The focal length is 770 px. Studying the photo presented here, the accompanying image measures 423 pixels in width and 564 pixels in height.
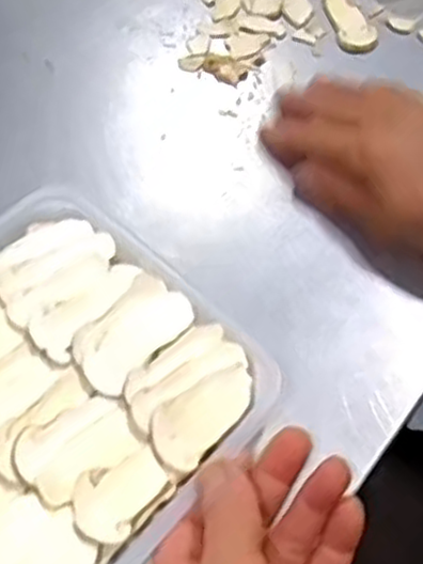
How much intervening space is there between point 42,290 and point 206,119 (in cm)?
13.8

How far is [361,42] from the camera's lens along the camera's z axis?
17.64 inches

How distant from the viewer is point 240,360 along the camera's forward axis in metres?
0.345

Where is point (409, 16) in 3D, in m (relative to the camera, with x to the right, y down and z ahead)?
(0.123, -0.165, 0.457)

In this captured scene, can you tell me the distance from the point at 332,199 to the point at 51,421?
0.554ft

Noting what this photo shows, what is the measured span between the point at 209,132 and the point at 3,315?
0.148 m

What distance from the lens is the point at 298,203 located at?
1.316 feet

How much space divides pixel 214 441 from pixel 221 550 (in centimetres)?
5.8

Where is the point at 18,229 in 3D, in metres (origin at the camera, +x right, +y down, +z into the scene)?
(-0.093, -0.027, 0.390)

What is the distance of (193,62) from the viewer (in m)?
0.451

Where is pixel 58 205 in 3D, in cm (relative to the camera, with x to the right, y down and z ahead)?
(-7.5, -3.8, 38.9)

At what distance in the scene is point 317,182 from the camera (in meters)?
0.392

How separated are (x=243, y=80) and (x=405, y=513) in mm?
257

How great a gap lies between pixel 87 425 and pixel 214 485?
0.202 ft

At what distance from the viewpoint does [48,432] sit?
33.3cm

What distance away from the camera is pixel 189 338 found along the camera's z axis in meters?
0.351

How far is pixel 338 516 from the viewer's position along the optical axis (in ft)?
0.997

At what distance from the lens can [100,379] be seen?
342 millimetres
